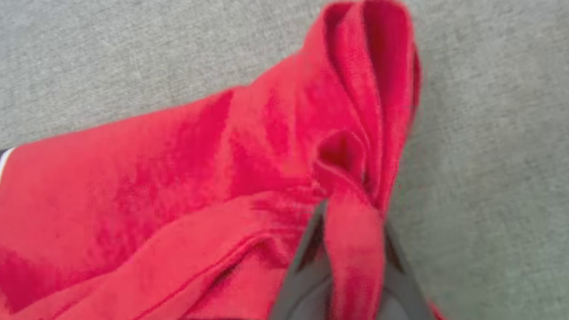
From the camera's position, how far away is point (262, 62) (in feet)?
0.45

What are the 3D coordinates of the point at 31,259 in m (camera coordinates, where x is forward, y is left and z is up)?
(0.136, 0.079, -0.032)

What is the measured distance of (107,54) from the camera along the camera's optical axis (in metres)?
0.16

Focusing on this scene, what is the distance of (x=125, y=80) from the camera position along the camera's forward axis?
0.502 ft

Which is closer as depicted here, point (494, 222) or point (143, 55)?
point (494, 222)

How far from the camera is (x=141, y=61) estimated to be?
0.15 m

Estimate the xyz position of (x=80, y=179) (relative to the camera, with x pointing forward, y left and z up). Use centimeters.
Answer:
(13.3, 6.2, -0.6)

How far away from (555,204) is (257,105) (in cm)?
8.9

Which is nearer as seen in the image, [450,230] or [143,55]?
[450,230]

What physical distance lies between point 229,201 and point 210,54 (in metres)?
0.06

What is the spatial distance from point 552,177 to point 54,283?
154mm

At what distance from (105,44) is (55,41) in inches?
0.88

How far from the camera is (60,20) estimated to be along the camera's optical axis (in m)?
0.17

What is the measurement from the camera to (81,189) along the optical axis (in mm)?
133

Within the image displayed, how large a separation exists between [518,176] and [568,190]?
14 mm

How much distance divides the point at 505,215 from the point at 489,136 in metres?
0.02

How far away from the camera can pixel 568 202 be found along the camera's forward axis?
10.3 centimetres

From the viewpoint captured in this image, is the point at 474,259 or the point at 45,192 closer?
the point at 474,259

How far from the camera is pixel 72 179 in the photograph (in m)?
0.13

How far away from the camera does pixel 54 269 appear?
0.13 m

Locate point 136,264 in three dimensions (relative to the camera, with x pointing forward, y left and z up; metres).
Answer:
(0.122, 0.043, -0.030)
